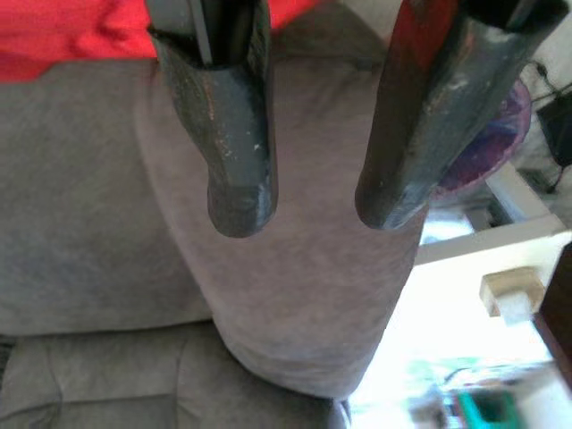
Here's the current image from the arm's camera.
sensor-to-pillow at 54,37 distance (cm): 26.1
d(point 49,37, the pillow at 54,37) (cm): 0.4
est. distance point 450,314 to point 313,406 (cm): 44.0
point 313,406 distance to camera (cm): 62.0
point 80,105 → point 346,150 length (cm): 28.2
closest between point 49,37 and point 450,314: point 49,37
